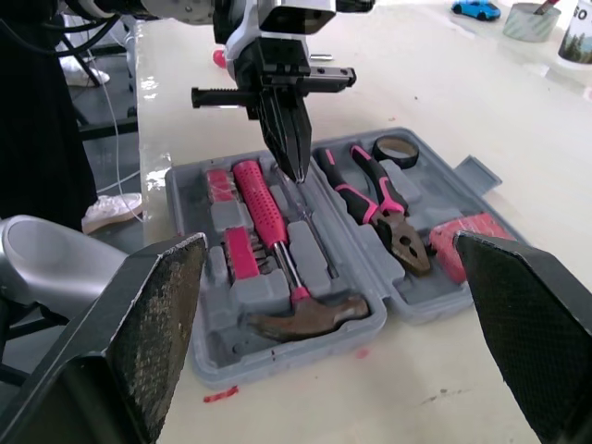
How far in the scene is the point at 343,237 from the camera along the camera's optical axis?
0.857 ft

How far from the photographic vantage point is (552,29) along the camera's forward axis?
61.7 cm

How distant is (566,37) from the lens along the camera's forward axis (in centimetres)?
54.9

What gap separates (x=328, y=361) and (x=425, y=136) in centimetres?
26.9

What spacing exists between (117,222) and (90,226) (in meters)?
0.072

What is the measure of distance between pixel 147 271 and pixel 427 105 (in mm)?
437

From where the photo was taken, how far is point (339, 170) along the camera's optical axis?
0.323m

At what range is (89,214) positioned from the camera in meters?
1.029

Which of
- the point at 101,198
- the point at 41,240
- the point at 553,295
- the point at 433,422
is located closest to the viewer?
the point at 553,295

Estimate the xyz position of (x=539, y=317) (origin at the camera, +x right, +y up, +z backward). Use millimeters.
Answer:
(46, -18, -67)

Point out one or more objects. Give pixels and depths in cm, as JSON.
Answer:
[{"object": "black tape roll", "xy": [397, 147], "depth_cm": 34.7}]

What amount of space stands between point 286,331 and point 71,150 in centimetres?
93.5

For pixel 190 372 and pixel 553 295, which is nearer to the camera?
pixel 553 295

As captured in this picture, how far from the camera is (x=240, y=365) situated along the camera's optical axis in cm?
19.8

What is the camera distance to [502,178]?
33.8cm

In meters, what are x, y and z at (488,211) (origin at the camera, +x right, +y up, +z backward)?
(0.150, 0.007, -0.280)

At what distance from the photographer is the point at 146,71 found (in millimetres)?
512

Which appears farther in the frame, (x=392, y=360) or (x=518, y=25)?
(x=518, y=25)
